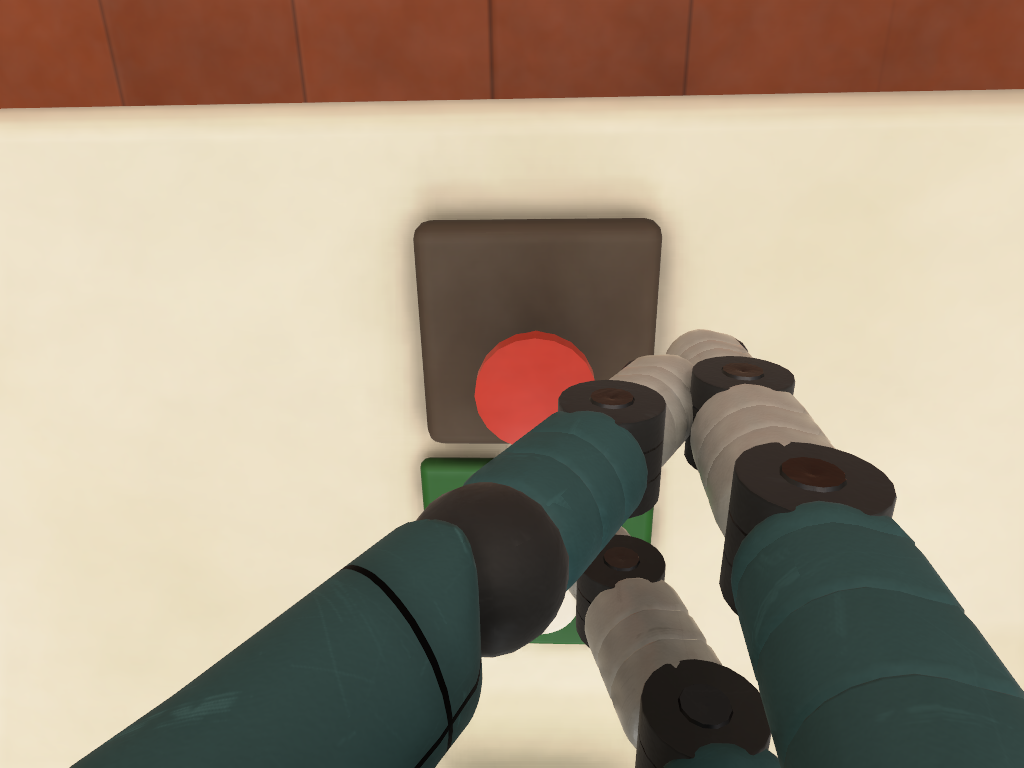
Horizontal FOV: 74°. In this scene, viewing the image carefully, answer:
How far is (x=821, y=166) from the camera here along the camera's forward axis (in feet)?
0.737

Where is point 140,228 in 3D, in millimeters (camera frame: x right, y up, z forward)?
(-134, 56, 243)

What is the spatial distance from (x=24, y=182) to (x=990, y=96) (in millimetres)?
329

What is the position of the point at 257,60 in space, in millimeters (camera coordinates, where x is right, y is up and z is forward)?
(-401, 510, 1063)

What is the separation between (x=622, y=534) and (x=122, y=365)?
0.728 feet

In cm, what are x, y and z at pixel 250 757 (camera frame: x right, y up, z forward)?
(-1.8, -2.6, 4.6)

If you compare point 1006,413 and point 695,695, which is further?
point 1006,413

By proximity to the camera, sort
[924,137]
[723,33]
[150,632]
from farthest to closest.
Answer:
[723,33]
[150,632]
[924,137]

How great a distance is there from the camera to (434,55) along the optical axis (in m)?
1.049

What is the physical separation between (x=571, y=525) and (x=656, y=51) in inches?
43.74

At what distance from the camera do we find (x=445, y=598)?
0.062 meters

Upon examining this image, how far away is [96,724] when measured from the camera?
34.8 centimetres

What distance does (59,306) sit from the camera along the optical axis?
0.841ft

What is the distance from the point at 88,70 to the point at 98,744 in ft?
3.619

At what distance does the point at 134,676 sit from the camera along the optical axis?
1.093ft

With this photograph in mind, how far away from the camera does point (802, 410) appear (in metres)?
0.098

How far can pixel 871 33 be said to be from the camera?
3.316 ft

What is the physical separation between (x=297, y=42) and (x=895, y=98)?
3.430ft

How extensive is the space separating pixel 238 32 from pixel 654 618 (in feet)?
3.914

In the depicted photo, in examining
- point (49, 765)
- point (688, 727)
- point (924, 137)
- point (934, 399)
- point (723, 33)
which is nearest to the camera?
point (688, 727)

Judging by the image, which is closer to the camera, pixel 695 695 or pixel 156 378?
pixel 695 695

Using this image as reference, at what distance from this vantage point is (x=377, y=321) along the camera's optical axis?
253 millimetres

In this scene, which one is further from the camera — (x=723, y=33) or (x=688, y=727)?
(x=723, y=33)
